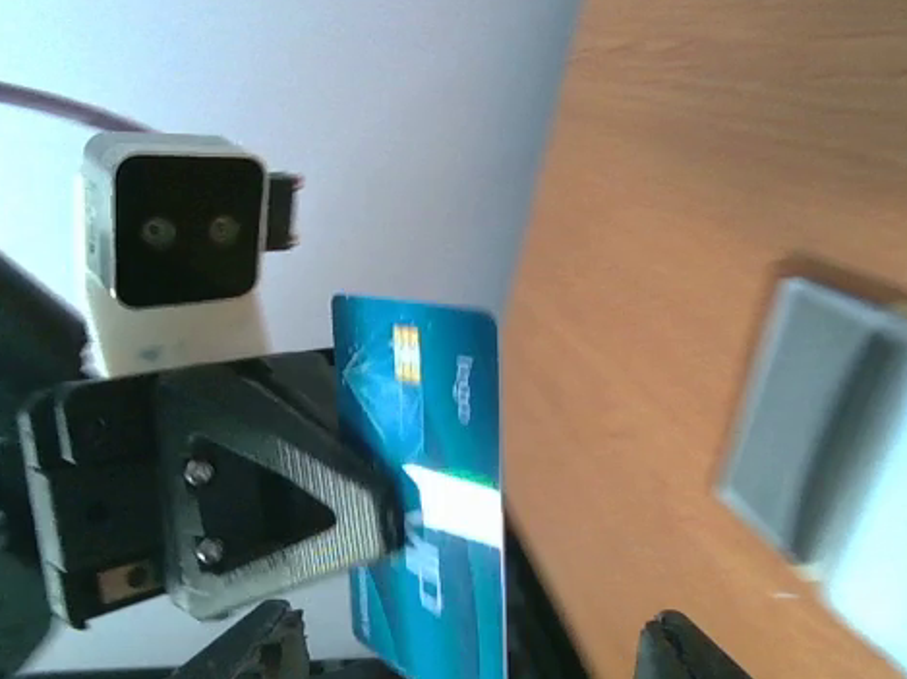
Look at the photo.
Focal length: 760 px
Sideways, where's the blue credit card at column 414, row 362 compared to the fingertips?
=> left by 1.3 centimeters
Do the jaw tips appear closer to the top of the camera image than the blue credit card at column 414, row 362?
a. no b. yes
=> a
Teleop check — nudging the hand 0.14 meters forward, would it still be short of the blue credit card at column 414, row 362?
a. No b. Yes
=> a
